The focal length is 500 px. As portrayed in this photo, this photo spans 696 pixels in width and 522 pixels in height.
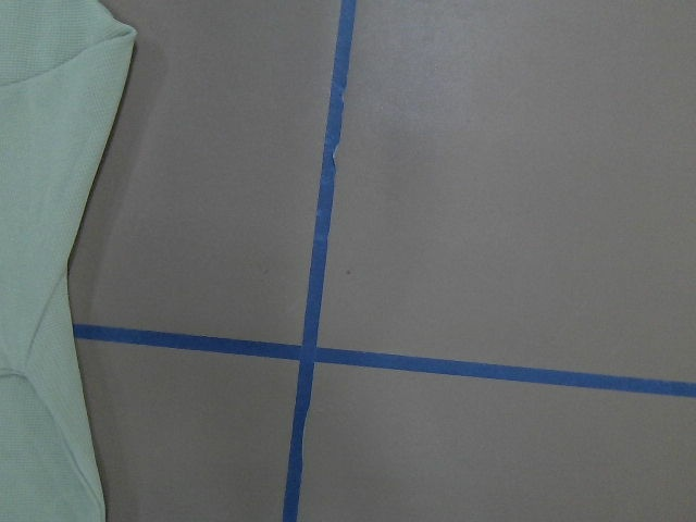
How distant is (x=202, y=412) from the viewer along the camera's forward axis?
1.094 feet

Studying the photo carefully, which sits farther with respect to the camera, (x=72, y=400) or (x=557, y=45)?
(x=557, y=45)

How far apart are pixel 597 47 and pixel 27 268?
0.407m

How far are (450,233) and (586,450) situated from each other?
0.174 metres

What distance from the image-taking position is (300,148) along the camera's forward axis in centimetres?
33.6

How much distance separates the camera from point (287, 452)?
33.5 cm

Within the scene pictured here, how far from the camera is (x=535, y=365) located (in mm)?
340

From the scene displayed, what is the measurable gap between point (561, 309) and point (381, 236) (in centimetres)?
13.2

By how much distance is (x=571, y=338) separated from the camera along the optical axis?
1.118 ft

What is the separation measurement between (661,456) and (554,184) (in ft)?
0.656

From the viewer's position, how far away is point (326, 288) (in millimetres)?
336

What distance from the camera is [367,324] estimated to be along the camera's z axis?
337 mm

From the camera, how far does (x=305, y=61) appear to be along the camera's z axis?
13.24 inches

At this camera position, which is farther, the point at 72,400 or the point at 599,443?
the point at 599,443

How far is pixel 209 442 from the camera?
0.334 metres

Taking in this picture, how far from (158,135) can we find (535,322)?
282 millimetres

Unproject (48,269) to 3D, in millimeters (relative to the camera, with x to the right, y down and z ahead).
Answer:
(-196, 6, 327)

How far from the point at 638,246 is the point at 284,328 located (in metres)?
0.247

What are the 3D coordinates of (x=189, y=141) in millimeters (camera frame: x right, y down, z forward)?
(-106, -78, 334)

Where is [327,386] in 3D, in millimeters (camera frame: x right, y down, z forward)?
(-14, 85, 336)
